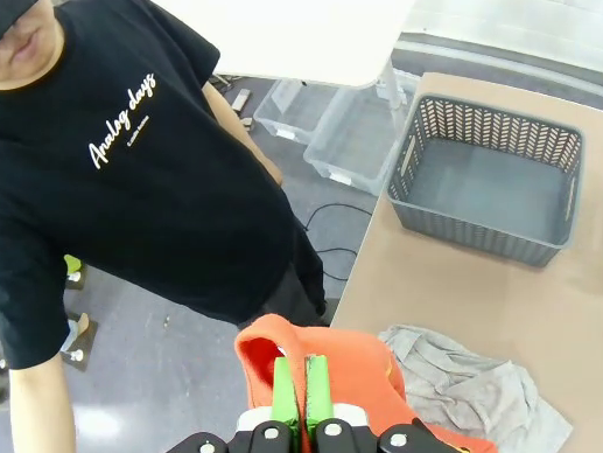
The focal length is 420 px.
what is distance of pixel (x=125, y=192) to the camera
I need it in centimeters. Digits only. 50.0
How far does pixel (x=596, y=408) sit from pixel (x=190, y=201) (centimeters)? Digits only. 71.8
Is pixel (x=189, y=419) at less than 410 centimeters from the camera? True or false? True.
